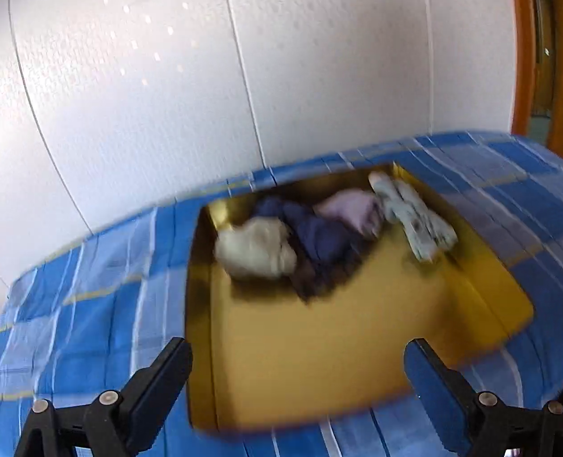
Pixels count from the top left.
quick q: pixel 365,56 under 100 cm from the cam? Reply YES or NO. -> YES
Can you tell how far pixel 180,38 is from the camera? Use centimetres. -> Somewhere near 38.1 cm.
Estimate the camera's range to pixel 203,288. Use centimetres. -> Close to 30.7 cm.
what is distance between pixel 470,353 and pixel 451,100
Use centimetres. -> Best guess: 58.6 cm.
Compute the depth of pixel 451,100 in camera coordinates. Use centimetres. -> I'd say 52.4 cm.
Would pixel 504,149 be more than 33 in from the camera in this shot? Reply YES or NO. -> NO
